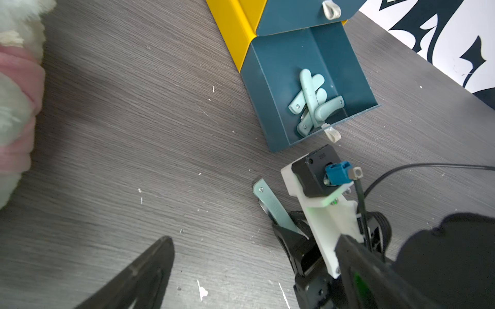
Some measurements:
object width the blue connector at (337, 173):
1.6 centimetres
